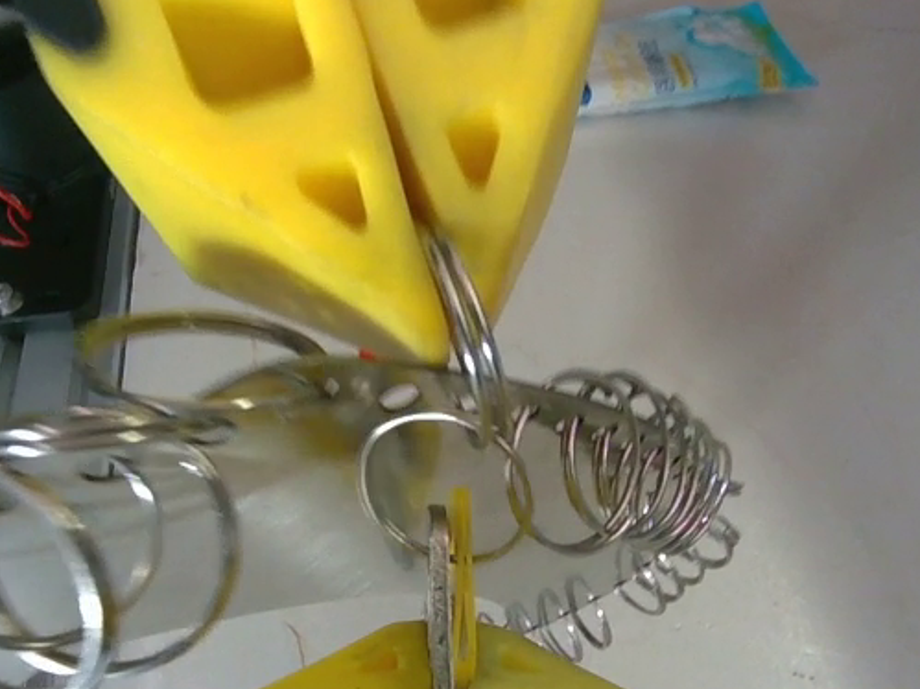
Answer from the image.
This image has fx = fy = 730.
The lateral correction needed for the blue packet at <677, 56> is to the right.
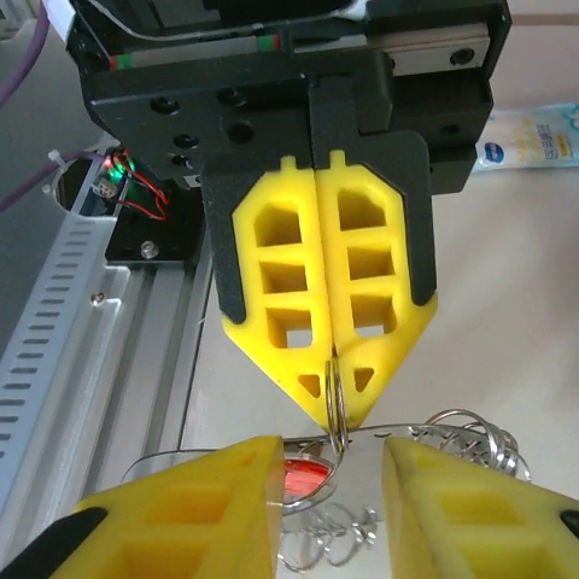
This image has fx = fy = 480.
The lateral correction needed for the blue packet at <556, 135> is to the right.
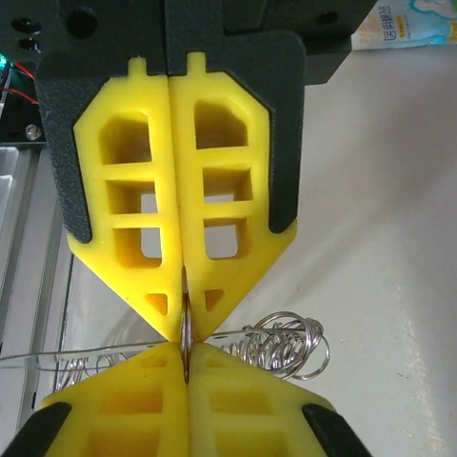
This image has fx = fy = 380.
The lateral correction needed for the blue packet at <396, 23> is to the right.
